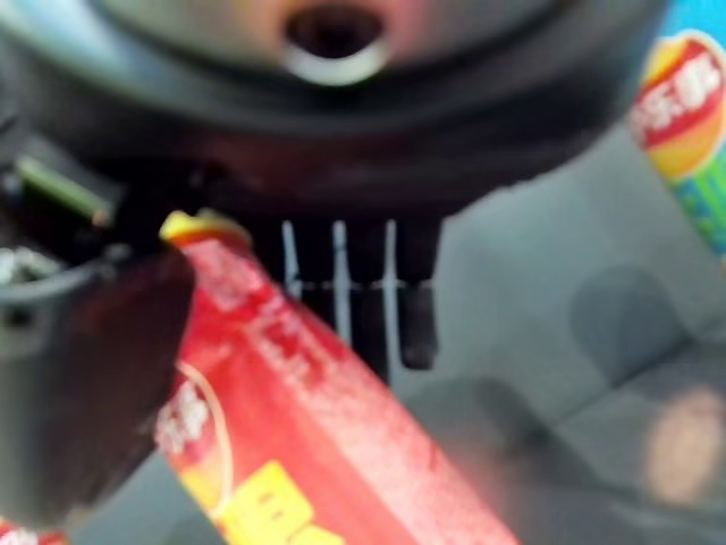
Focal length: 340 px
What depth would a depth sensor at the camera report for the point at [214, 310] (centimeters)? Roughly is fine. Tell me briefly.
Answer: Approximately 7 cm.
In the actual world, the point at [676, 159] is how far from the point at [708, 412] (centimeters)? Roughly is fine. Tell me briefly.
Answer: Around 12 cm, point to point.
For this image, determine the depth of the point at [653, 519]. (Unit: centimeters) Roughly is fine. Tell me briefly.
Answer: Depth: 13 cm.
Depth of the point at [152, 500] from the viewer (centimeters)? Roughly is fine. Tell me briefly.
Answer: About 30 cm.
